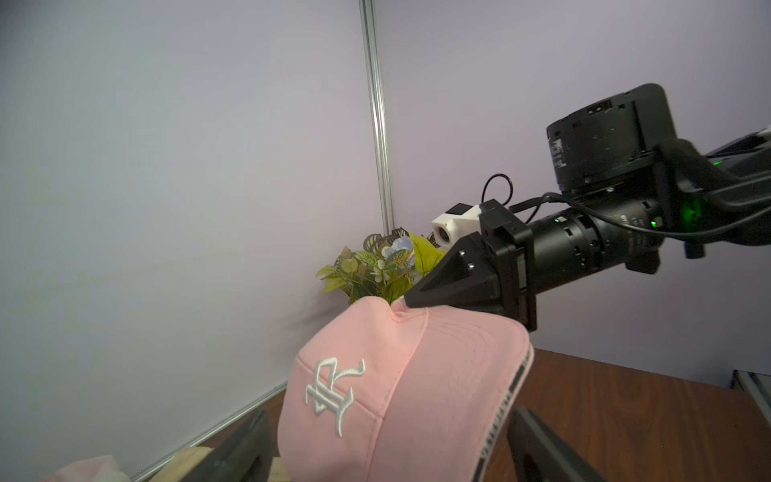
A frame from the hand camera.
Within 50 millimetres, is the end effector aimed at the pink cap at (405,380)?
Answer: Yes
